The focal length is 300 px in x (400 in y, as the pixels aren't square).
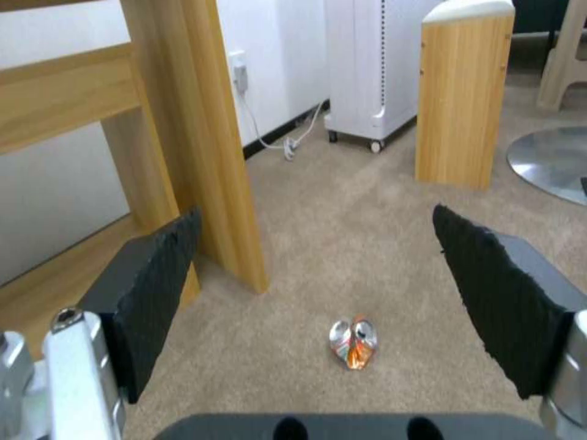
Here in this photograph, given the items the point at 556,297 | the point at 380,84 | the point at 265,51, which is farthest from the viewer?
the point at 265,51

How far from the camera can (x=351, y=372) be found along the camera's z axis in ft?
1.88

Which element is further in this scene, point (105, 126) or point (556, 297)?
point (105, 126)

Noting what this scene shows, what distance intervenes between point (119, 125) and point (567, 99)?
1865mm

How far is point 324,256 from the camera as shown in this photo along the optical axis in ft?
2.74

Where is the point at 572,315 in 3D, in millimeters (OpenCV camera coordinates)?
(67, 18, 70)

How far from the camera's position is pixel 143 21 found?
2.239 feet

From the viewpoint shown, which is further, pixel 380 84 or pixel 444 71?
pixel 380 84

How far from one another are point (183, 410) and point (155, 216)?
1.294ft

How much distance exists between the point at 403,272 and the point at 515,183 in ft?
1.71

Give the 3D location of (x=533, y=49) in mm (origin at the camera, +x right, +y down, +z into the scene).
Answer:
(1462, -772, 1788)

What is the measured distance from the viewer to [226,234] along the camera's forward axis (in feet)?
2.51

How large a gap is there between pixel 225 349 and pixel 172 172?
43.8 cm

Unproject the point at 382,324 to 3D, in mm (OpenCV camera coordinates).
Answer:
(191, 174, 639)

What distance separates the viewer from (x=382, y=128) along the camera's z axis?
4.041ft

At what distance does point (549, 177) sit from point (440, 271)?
0.52m

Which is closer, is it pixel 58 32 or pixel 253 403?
pixel 253 403

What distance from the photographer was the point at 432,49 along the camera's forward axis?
2.919ft

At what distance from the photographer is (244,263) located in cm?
75.7

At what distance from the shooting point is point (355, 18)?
1130 millimetres

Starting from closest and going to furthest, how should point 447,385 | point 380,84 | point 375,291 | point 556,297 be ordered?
1. point 556,297
2. point 447,385
3. point 375,291
4. point 380,84

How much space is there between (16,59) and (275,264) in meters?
0.83

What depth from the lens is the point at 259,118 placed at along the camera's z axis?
1.55 metres
